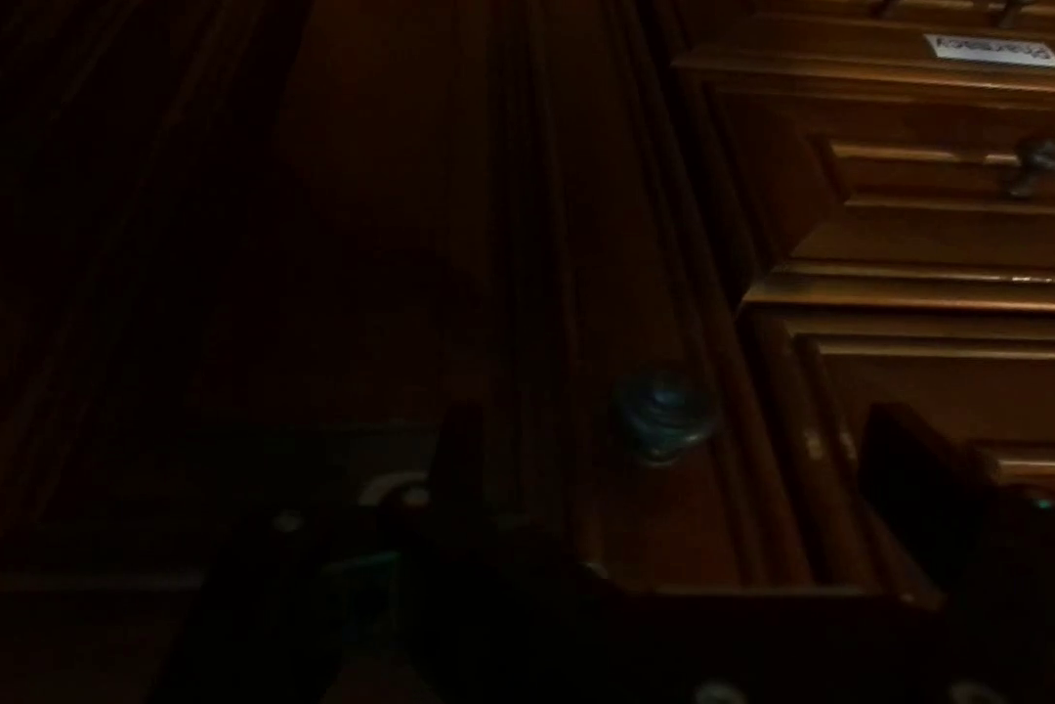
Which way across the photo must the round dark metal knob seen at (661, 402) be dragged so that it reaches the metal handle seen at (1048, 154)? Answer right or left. right
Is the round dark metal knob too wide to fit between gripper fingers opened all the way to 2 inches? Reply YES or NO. NO
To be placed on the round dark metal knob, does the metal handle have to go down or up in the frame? down
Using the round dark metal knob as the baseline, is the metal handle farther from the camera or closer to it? farther
